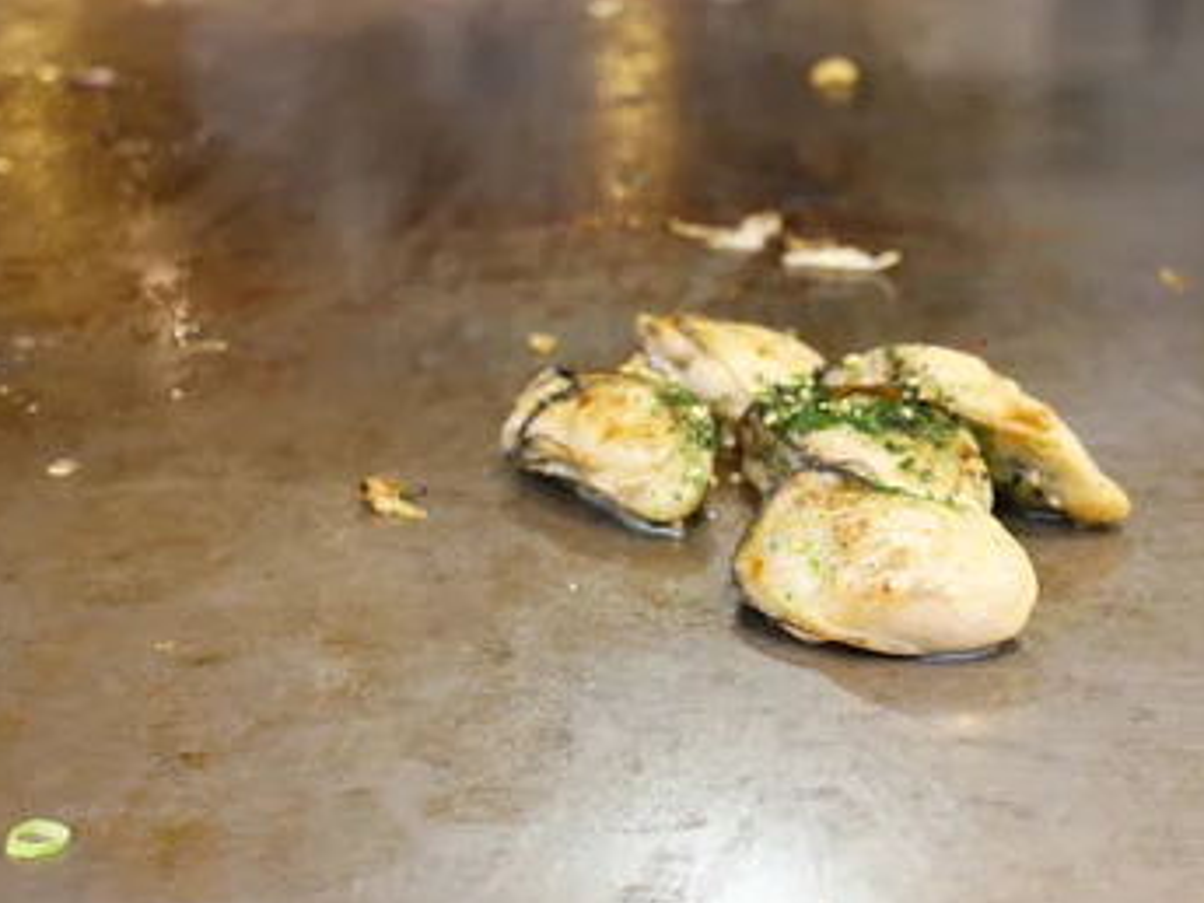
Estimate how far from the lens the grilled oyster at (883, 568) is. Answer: Roughly 63.2 cm
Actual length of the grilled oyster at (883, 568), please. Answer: Roughly 6.2 cm
